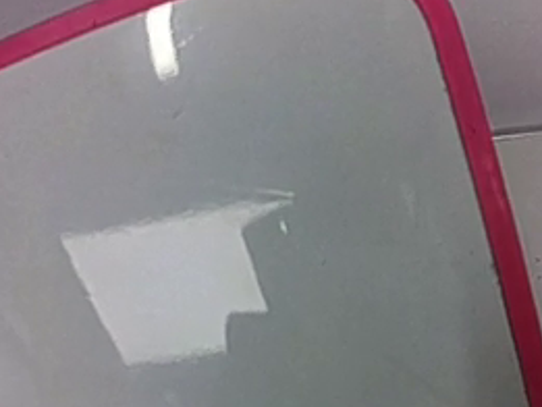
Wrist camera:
The spot at (437, 293) is at a depth of 135 millimeters.
From the viewpoint of this photo, the spot at (283, 262) is 139 millimeters away.
From the lens, the spot at (44, 229) is about 146 millimeters away.
Going straight from the spot at (437, 293) to the spot at (283, 262) covers 30 millimeters.
From where the picture was taken, the spot at (426, 221) is about 134 millimeters away.
From the viewpoint of this photo, the spot at (154, 237) is 142 millimeters away.
